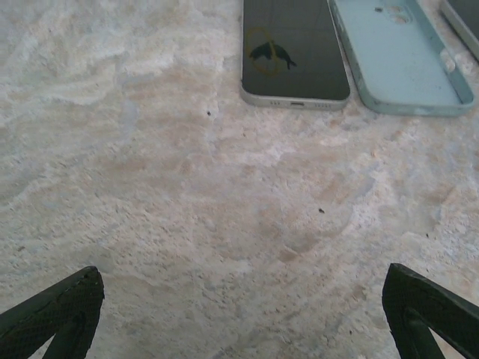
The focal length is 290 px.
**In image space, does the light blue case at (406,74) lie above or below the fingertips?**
Above

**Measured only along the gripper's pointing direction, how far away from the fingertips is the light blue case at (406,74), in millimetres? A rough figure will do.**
151 mm

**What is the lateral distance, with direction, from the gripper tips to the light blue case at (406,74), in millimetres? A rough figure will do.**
Right 118 mm

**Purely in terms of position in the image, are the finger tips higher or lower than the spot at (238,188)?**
Lower

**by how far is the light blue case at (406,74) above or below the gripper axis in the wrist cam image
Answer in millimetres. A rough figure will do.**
Up 45 mm

